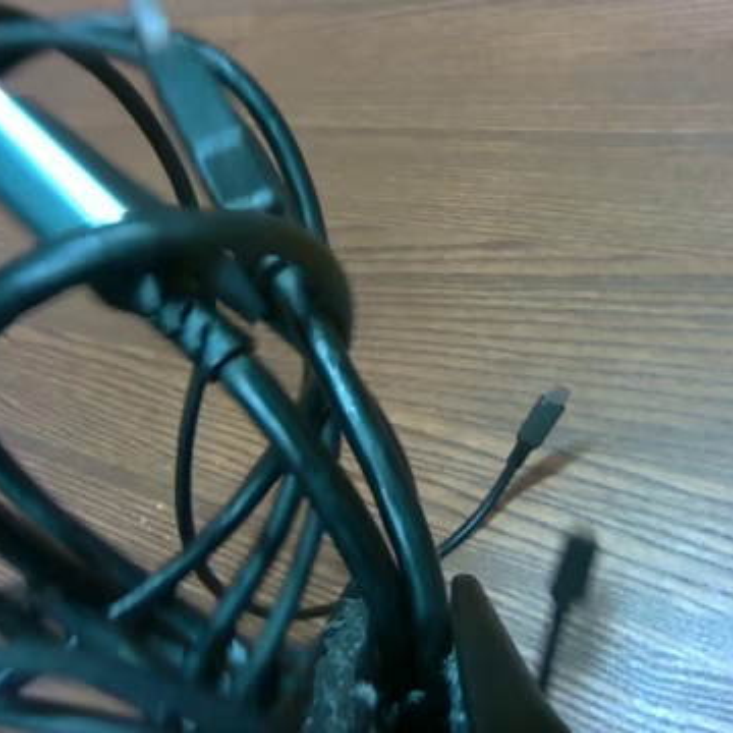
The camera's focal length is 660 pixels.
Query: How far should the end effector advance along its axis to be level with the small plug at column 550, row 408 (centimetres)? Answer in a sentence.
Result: Projected onto the approach axis, the distance from the fingertips to the small plug at column 550, row 408 comes to 20.7 centimetres.
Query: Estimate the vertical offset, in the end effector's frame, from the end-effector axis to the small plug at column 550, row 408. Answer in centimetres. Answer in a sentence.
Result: The up/down offset of the small plug at column 550, row 408 from the tool axis, in the gripper's own frame, is 7.9 centimetres down.
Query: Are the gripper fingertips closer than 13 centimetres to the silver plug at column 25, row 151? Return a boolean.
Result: true
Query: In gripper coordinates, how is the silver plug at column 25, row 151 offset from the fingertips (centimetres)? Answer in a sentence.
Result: In the end effector's own frame, reaching the silver plug at column 25, row 151 takes a move of 6.3 centimetres left, 5.9 centimetres up and 3.1 centimetres forward.
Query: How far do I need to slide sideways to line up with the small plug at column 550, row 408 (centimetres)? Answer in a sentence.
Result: Measured left/right from the fingertips, the small plug at column 550, row 408 sits 5.2 centimetres right.
